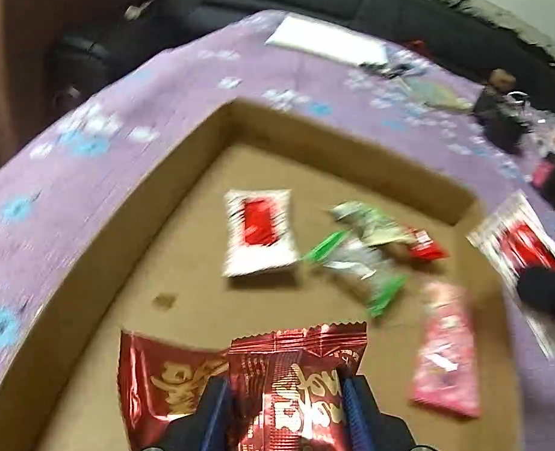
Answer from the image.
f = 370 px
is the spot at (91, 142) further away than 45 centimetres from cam nope
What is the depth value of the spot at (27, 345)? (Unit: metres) 0.108 metres
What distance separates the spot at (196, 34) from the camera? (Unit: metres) 1.309 metres
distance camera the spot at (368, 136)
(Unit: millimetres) 344 millimetres
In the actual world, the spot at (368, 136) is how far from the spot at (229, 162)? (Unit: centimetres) 15.0 centimetres
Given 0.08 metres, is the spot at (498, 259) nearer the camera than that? nope
